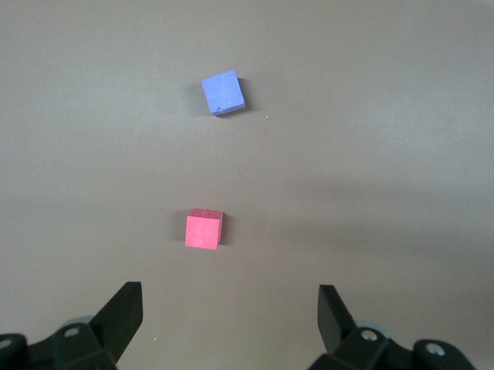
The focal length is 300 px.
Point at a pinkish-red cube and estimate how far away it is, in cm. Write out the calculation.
Location: (203, 233)
Edges: (186, 226), (221, 230)
Apparent span = √((221 - 186)² + (230 - 226)²) = 35 px
Actual span ≈ 6.5 cm
Depth = focal length × actual span / apparent span = 300 × 6.5 / 35 = 55.7 cm
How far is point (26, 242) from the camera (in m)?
0.62
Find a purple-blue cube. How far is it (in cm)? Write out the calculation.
Location: (221, 88)
Edges: (217, 75), (229, 112)
Apparent span = √((229 - 217)² + (112 - 75)²) = 39 px
Actual span ≈ 6.4 cm
Depth = focal length × actual span / apparent span = 300 × 6.4 / 39 = 49.2 cm
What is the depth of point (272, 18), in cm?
54.4
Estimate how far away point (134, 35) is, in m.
0.55
